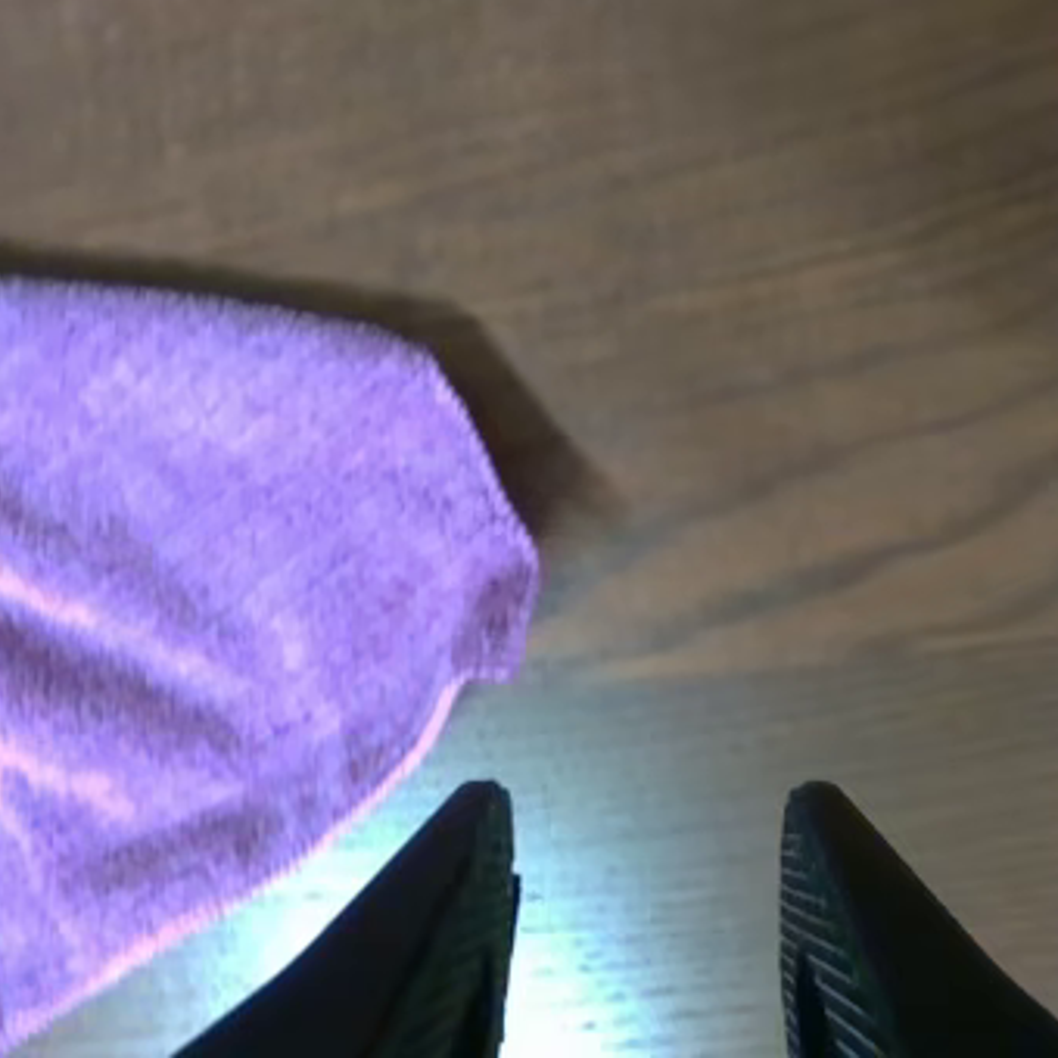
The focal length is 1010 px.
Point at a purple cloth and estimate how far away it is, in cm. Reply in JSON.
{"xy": [101, 571], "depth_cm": 22.2}
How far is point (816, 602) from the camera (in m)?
0.228
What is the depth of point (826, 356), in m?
0.225
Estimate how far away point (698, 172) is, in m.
0.226
